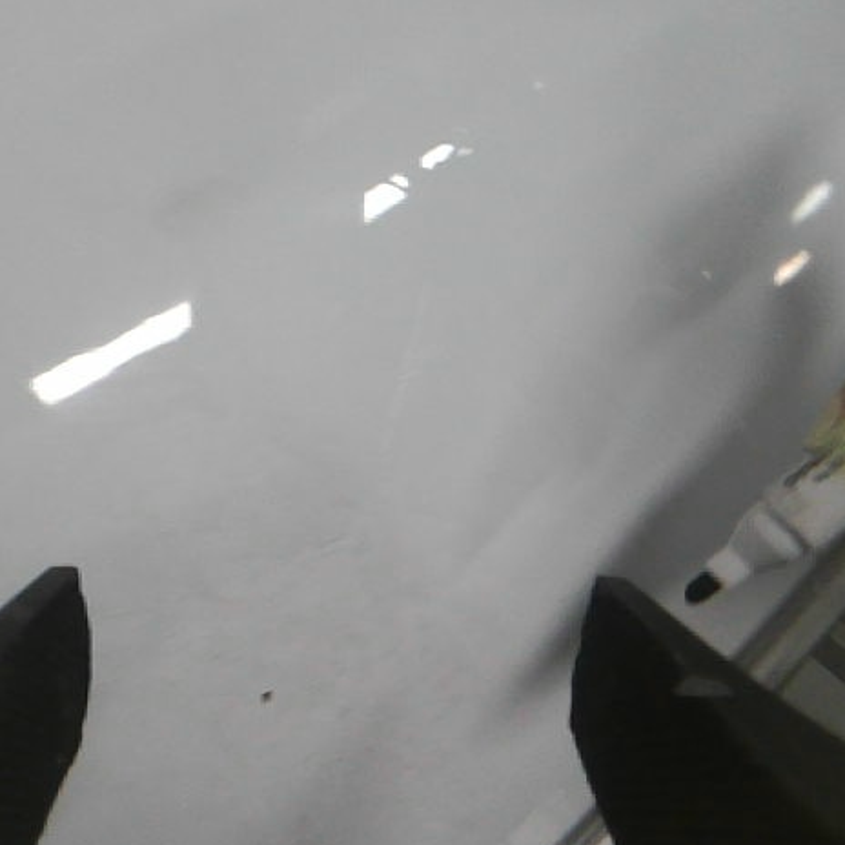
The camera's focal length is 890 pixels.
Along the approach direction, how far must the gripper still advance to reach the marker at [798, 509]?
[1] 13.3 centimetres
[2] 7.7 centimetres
2
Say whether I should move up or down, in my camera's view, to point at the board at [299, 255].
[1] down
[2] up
2
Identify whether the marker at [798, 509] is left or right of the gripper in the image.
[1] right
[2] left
1
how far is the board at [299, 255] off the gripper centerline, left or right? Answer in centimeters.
0.7 centimetres to the left
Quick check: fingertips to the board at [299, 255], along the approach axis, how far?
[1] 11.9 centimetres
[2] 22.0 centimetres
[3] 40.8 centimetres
1
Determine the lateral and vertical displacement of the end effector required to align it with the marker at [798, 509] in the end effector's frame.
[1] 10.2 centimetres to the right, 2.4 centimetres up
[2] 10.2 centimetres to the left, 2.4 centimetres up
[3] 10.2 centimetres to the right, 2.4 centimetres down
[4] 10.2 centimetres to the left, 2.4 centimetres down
3
